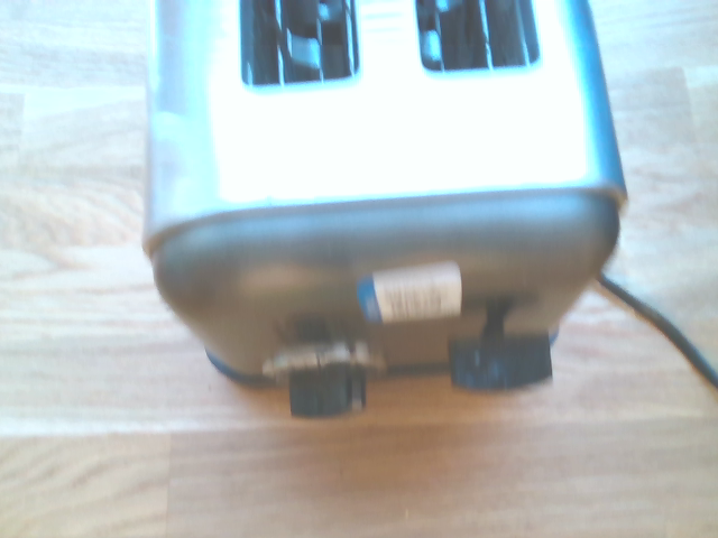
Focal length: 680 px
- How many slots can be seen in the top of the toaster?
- Two slots can be seen.
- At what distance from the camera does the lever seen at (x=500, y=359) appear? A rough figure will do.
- It's about 0.23 metres away.
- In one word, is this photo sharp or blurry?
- Blurry
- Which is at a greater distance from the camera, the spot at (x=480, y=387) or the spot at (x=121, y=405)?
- That's the spot at (x=121, y=405).
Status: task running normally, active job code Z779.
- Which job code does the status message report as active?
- Z779
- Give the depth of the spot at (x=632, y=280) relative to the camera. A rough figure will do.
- Estimated at 0.37 metres.
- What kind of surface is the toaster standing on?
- A light wood-grain surface
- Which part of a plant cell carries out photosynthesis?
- The chloroplast
